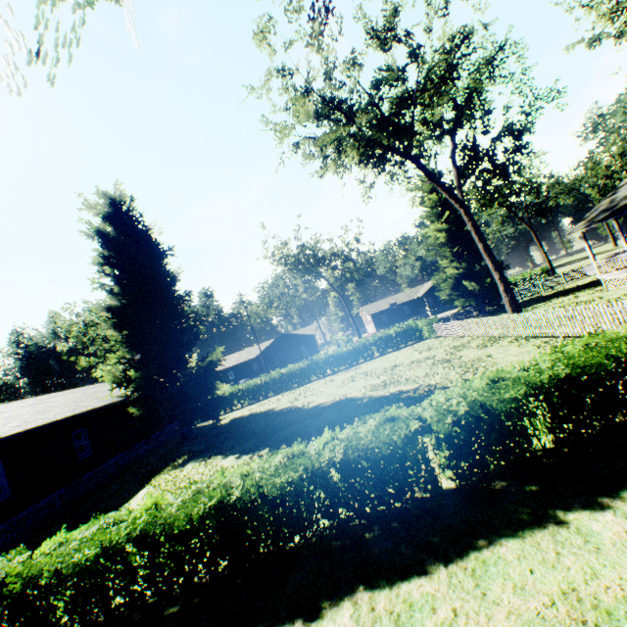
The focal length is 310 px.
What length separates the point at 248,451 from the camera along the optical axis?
14.3 m

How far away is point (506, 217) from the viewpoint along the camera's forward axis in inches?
2014

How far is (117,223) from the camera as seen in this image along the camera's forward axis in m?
22.6

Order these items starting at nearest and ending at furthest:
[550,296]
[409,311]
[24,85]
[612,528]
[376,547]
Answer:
[612,528] < [376,547] < [24,85] < [550,296] < [409,311]

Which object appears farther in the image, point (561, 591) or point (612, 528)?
point (612, 528)

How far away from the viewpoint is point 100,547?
5.81 metres

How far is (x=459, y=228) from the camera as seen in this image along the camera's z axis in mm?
31328

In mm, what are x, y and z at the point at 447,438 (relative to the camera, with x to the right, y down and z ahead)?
(2518, 2352, 5902)

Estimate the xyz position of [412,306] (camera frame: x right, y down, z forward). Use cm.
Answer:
(2060, -152, 6494)

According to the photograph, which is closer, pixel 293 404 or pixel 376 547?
pixel 376 547

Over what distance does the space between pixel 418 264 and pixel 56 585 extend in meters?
80.4

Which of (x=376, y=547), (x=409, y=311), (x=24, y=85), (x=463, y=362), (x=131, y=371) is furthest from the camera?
(x=409, y=311)

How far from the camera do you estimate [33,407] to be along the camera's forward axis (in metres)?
18.8

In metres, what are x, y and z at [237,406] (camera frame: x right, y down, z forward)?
(-7.78, 9.49, 32.12)

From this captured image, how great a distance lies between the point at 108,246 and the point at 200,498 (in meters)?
22.5

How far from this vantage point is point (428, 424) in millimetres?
6109

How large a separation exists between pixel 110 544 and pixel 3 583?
2520 mm

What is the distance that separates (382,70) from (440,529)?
20.8 metres

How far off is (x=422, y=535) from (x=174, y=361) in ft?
69.0

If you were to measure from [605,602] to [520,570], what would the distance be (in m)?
0.88

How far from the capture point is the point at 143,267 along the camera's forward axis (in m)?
23.5

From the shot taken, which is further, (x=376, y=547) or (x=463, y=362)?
(x=463, y=362)

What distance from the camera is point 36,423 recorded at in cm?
1496
